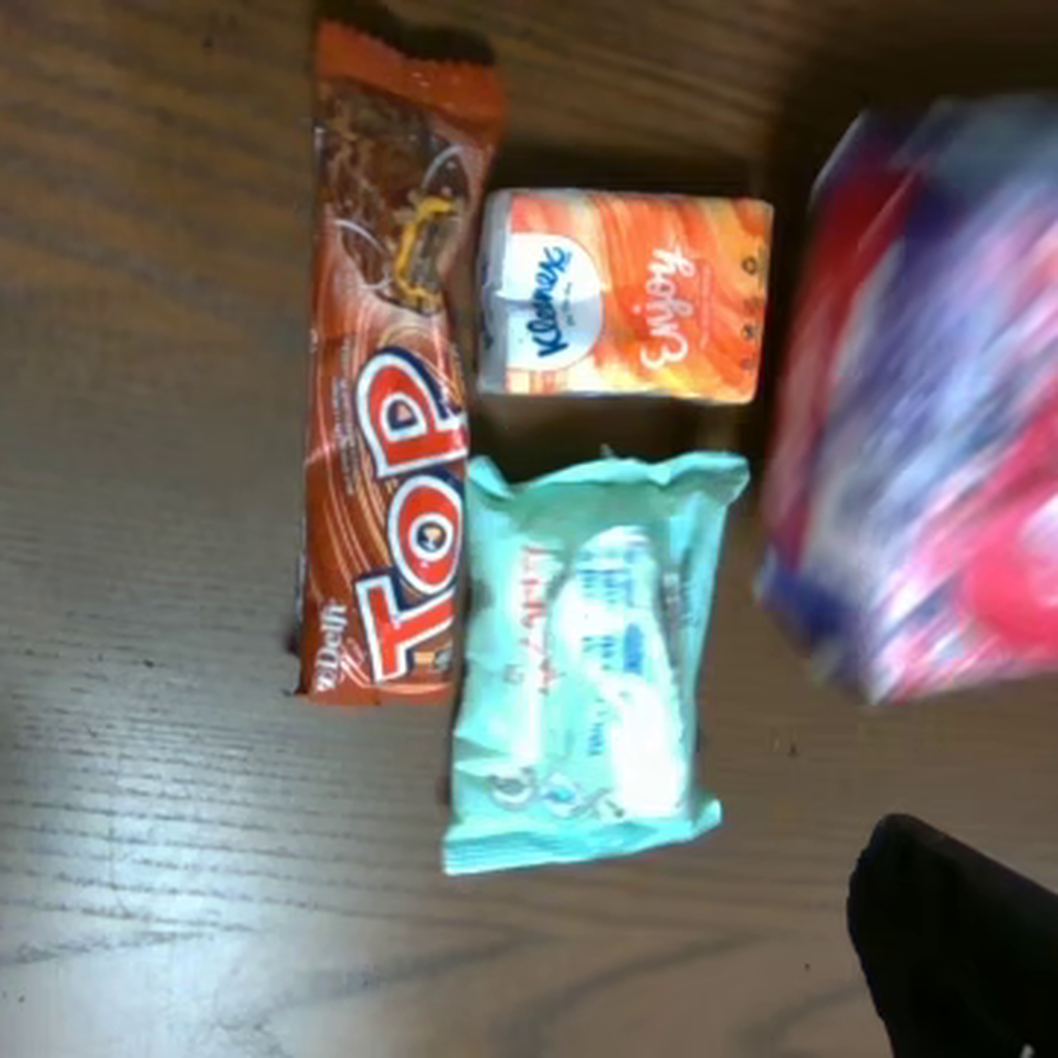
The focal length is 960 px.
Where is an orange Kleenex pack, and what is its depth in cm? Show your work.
Location: (618, 274)
Endpoints: (484, 289), (766, 301)
Apparent size = sqrt((766 - 484)**2 + (301 - 289)**2) = 282 px
Actual size ~ 7.4 cm
Distance = focal length * actual size / apparent size = 960 * 7.4 / 282 = 25.2 cm
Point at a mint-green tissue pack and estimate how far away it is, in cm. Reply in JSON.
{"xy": [595, 542], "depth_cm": 25.4}
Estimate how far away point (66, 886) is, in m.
0.285
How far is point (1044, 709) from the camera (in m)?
0.341
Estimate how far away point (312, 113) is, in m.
0.244
